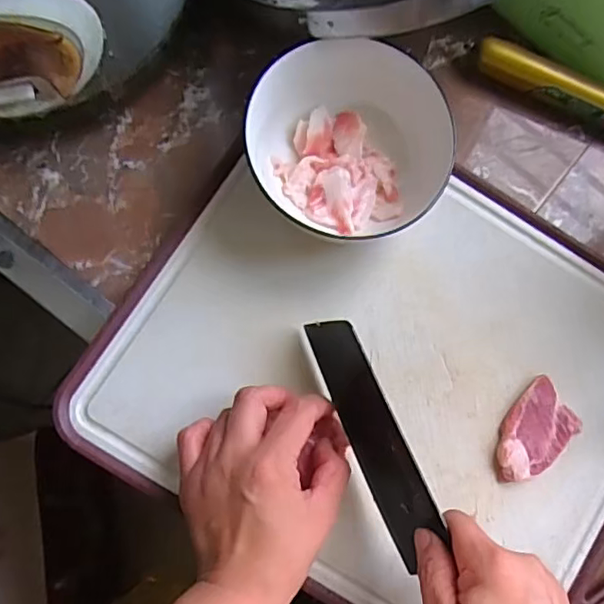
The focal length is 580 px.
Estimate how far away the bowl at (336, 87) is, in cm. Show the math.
Opposite edges: (243, 138), (455, 138)
Actual span: about 13.7 cm
Apparent span = 455 - 243 = 212 px
Distance from the camera = focal length * actual span / apparent span = 580 * 13.7 / 212 = 37.5 cm
